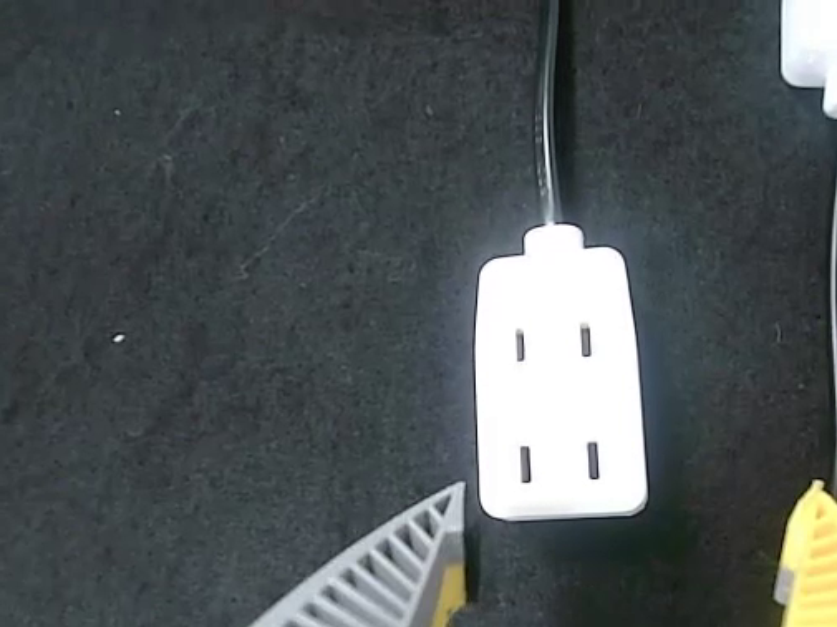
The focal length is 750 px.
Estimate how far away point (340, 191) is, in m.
0.163
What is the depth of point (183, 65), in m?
0.173
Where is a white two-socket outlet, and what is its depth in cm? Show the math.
Position in the image: (556, 355)
Endpoints: (551, 226), (564, 516)
Size in pixels = √((564 − 551)² + (516 − 226)²) = 290 px
Real size ≈ 5.6 cm
Depth = focal length × real size ÷ size in pixels = 750 × 5.6 ÷ 290 = 14.5 cm
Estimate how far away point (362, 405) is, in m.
0.155
